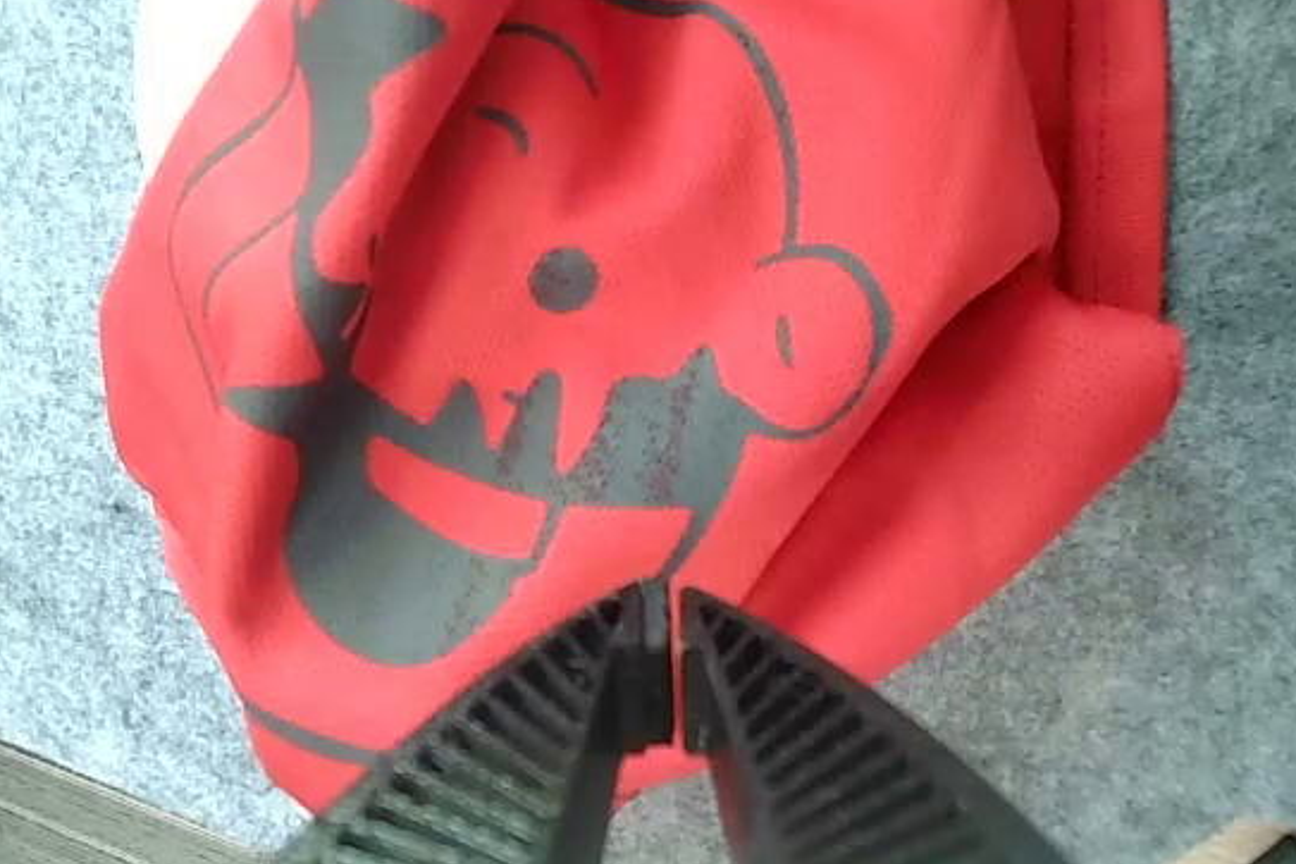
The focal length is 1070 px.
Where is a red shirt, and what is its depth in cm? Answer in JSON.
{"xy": [621, 258], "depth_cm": 15.0}
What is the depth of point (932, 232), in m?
0.15
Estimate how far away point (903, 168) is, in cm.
15.1
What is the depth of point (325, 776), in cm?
16.1
